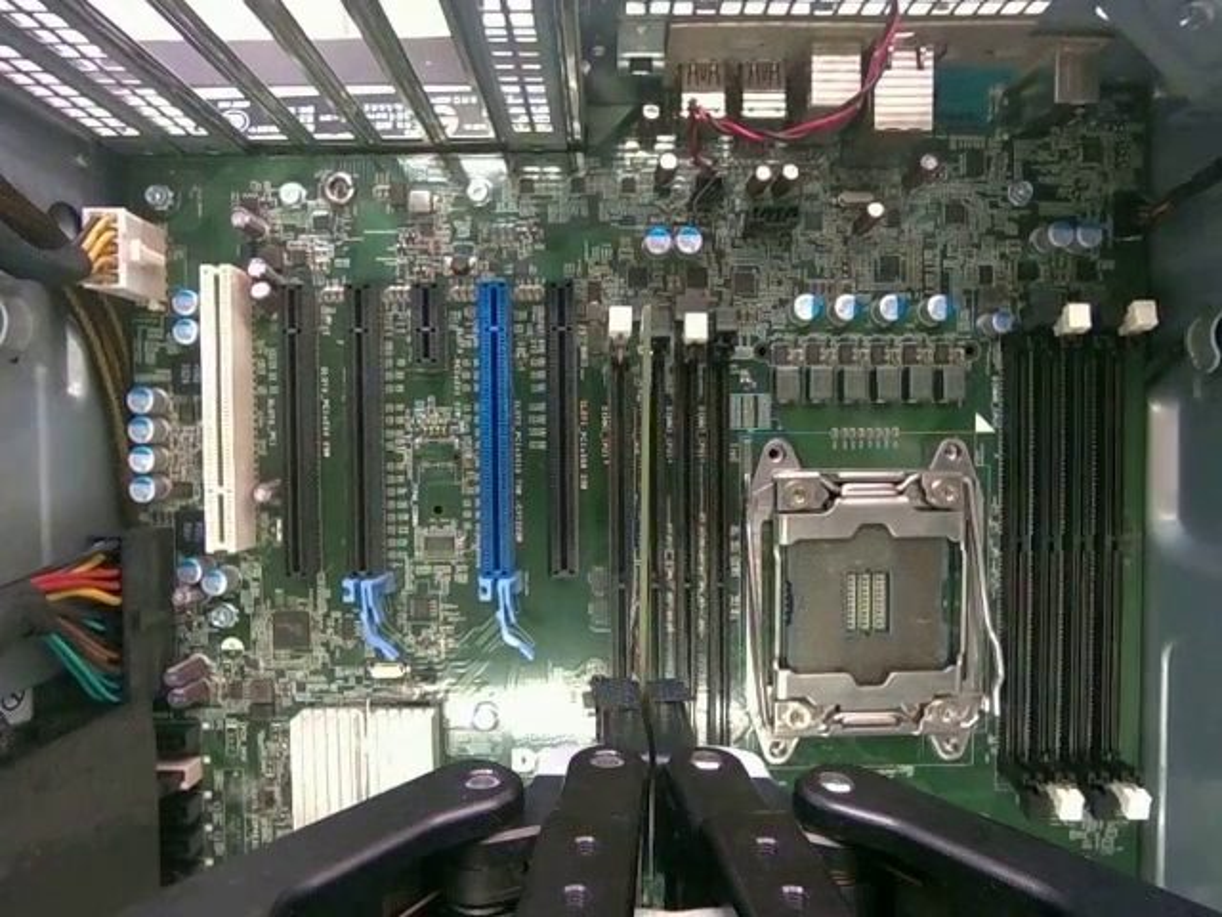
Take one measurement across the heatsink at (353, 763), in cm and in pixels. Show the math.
Actual span ≈ 4.7 cm
Edges: (289, 768), (444, 757)
Apparent span = √((444 − 289)² + (768 − 757)²) = 155 px
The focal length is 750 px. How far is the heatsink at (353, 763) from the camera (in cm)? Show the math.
Depth = focal length × actual span ÷ apparent span = 750 × 4.7 ÷ 155 = 22.7 cm
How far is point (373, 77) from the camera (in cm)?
18.8
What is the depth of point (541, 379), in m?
0.234
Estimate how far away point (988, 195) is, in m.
0.235
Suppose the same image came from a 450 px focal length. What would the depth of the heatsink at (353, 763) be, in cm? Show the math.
Depth = focal length × actual span ÷ apparent span = 450 × 4.7 ÷ 155 = 13.6 cm
